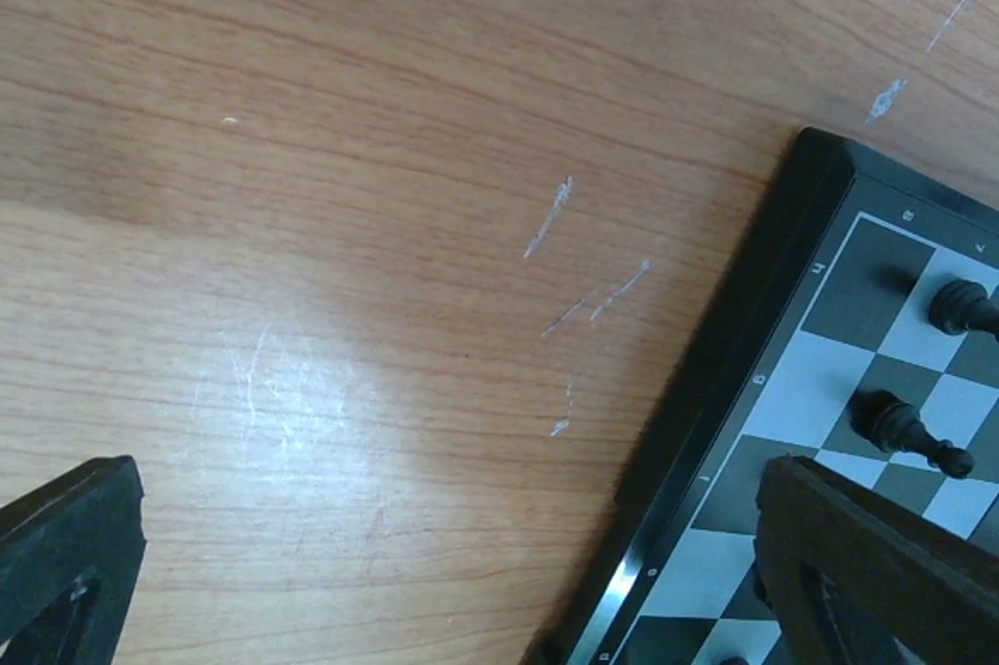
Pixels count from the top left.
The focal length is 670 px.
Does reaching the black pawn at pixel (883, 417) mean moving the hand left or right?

right

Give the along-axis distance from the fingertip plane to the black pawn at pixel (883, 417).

80 millimeters

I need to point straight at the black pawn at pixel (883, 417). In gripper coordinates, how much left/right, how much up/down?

123 millimeters to the right; 49 millimeters down

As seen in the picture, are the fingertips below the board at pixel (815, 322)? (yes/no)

yes

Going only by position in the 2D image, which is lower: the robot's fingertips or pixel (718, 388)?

the robot's fingertips

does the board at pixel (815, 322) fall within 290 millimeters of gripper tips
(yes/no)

yes

